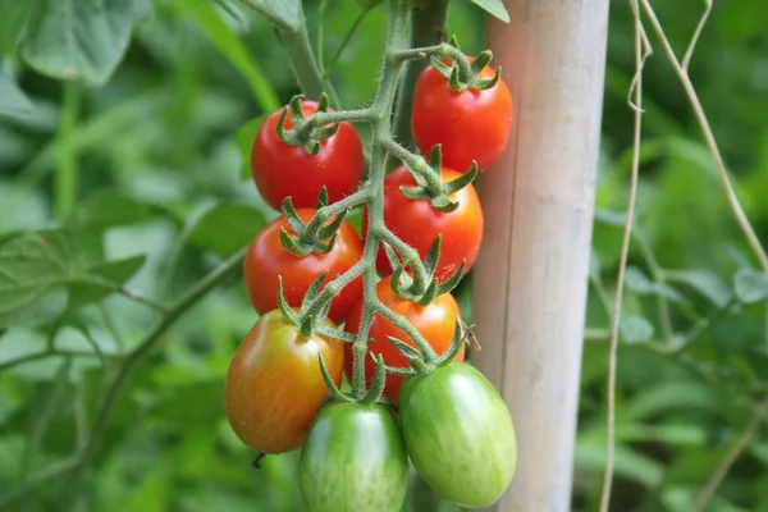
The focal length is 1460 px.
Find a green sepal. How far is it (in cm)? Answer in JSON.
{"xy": [376, 382], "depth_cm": 44.4}
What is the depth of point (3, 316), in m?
0.580
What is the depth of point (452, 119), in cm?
48.5
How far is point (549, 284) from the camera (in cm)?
52.9
